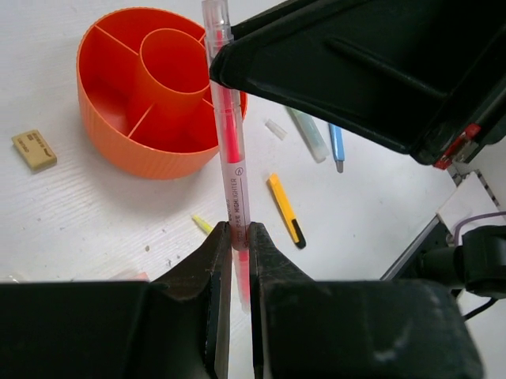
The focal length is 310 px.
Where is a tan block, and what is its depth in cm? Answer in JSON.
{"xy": [33, 148], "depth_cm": 28.0}
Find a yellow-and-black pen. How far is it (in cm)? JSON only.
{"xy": [286, 209], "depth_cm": 39.9}
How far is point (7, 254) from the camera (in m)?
0.260
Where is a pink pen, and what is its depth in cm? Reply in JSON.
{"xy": [228, 159], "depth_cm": 12.5}
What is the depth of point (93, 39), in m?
0.256
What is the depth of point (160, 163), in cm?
26.9
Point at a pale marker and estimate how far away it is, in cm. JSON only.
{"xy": [307, 135], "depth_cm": 45.5}
